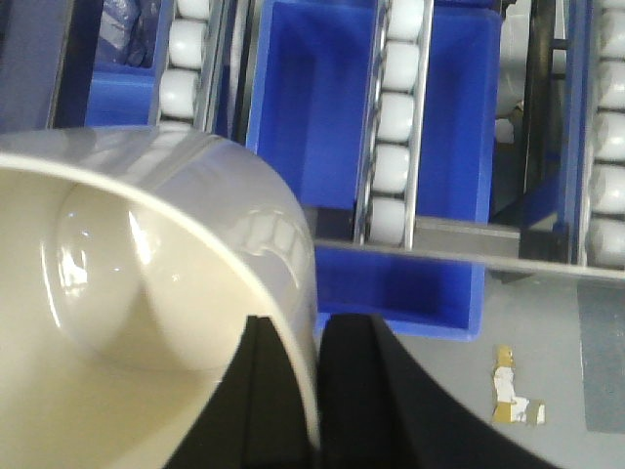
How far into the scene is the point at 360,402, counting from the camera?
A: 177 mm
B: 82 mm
B
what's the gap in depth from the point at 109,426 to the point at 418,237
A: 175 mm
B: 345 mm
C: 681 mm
A
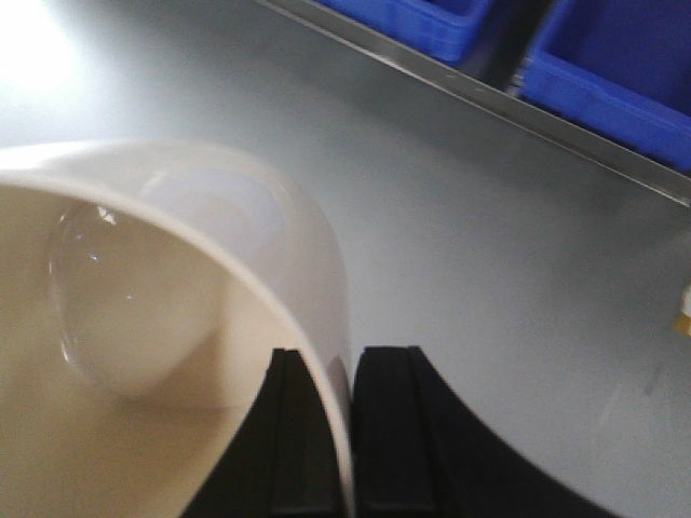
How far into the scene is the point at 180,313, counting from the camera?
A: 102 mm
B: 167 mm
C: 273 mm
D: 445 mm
B
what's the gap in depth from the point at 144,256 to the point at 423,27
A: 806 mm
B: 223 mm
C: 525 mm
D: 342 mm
A
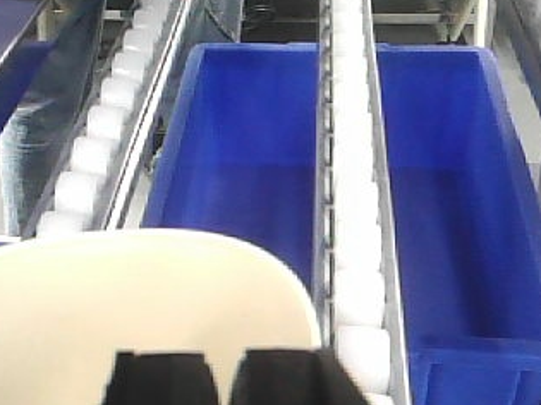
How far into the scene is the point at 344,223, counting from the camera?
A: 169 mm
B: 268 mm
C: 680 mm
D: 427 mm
D
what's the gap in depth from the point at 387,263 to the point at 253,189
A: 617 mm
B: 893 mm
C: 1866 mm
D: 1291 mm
A
